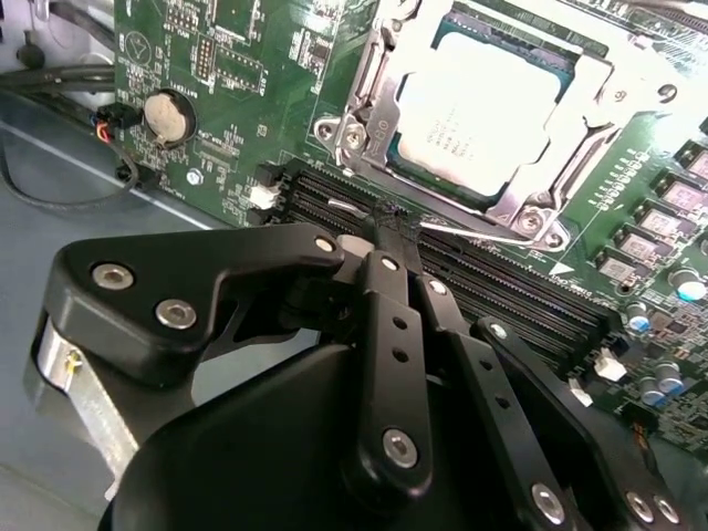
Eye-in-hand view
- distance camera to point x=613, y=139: 0.133 metres
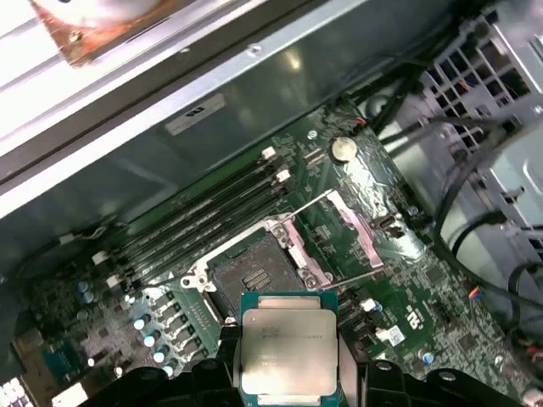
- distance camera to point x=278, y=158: 0.256 metres
